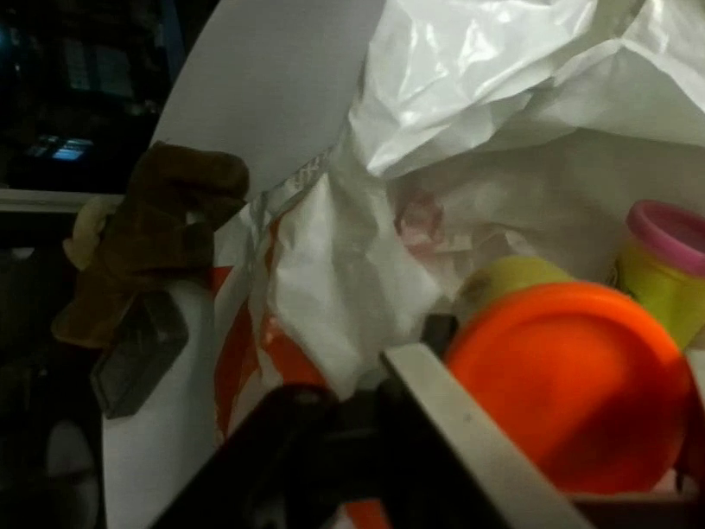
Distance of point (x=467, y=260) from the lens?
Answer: approx. 13.3in
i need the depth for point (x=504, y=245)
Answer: approx. 12.7in
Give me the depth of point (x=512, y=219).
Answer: approx. 12.6in
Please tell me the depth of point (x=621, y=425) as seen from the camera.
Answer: approx. 4.9in
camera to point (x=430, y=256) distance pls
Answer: approx. 13.7in
